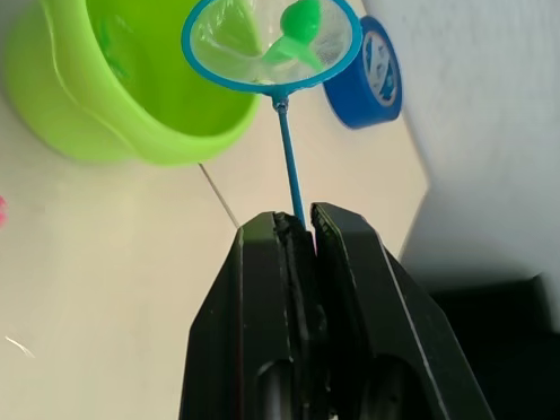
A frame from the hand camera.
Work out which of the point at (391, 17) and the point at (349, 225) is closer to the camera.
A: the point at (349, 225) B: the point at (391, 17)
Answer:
A
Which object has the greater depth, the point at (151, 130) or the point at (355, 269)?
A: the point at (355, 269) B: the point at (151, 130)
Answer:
B
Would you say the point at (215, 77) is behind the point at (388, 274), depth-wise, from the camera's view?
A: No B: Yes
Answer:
B
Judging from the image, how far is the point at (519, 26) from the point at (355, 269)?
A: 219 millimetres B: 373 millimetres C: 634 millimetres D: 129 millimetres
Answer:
C
